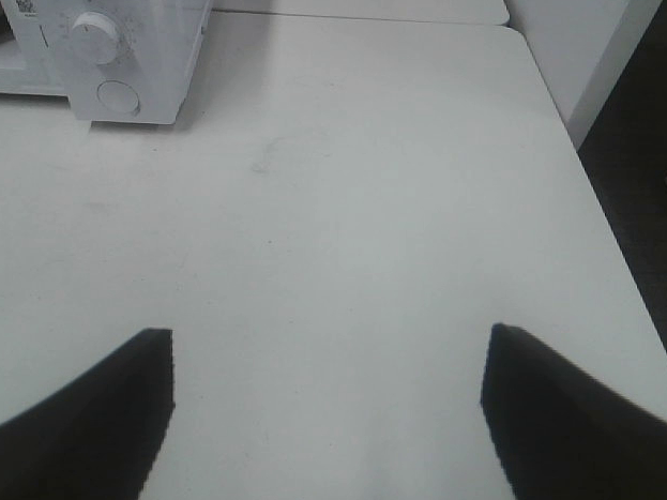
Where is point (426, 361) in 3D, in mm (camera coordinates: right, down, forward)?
(67, 80, 393)

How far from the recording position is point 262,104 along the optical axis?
0.560 metres

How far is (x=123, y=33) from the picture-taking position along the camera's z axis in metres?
0.429

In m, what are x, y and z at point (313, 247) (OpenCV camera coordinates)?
(-0.017, -0.002, 0.449)

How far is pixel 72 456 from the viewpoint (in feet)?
0.248

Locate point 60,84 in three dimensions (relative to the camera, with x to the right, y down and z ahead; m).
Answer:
(-0.241, -0.147, 0.470)

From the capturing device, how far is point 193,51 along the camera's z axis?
554 mm

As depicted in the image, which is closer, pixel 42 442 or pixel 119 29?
pixel 42 442

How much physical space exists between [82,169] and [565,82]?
504 millimetres

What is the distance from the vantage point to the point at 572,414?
8.6 cm

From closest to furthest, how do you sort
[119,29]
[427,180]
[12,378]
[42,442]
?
[42,442] < [12,378] < [119,29] < [427,180]

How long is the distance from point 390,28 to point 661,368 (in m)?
0.487

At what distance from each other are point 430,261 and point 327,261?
0.286 feet

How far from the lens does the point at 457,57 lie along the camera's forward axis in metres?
0.643

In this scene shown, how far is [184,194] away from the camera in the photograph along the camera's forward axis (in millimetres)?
476

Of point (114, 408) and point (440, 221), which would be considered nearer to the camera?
point (114, 408)

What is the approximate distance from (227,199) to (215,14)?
0.318 meters

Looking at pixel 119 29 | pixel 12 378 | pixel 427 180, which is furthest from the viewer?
pixel 427 180

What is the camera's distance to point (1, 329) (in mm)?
387

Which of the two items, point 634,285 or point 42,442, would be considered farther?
point 634,285

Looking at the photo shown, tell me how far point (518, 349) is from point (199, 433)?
0.293 m

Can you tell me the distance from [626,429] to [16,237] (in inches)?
18.44

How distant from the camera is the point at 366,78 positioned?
60.2 cm
